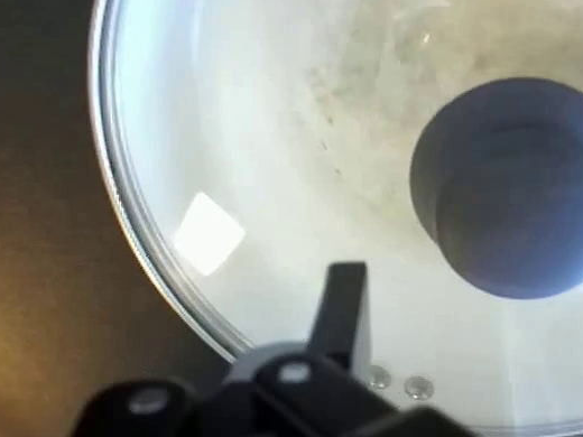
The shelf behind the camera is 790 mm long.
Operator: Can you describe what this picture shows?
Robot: It is a close-up view from above of a round glass lid with a shiny metal rim and a dark knob, on a dark brownish surface, with black gripper parts at the bottom edge.
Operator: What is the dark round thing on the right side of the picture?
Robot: A dark, rounded knob
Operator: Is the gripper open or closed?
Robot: It's hard to tell from this view
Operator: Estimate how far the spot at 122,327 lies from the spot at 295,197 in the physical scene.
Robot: roughly 116 mm
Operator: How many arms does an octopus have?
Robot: An octopus has eight arms.
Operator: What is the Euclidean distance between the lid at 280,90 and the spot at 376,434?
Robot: roughly 255 mm
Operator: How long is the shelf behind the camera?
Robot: The shelf behind the camera is 790 mm long.
